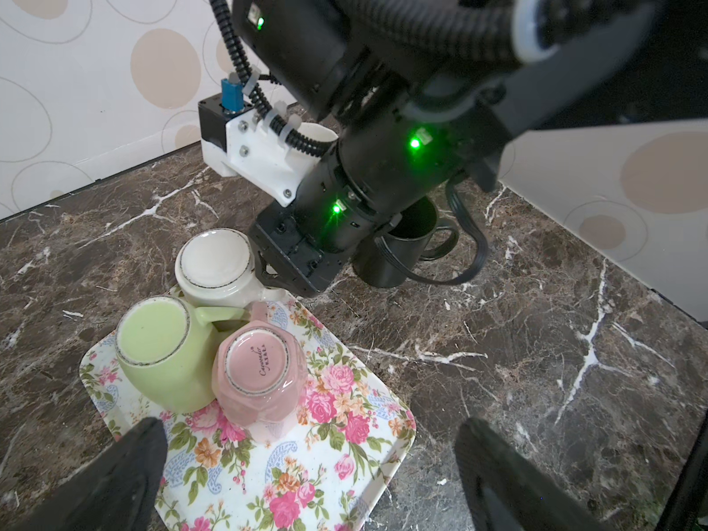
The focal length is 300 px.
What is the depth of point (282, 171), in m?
0.211
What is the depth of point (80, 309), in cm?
35.4
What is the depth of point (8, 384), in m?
0.308
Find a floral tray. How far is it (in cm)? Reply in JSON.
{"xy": [310, 482], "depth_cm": 27.5}
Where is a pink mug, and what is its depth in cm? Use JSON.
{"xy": [259, 373], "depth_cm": 21.6}
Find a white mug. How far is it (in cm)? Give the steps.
Location: (215, 261)
Opposite edges: (219, 228), (235, 306)
Size in pixels = √((235 - 219)² + (306 - 228)²) = 80 px
Real size ≈ 8.1 cm
Depth = focal length × real size / size in pixels = 300 × 8.1 / 80 = 30.4 cm
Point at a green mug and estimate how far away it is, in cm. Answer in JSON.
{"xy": [168, 337], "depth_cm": 23.3}
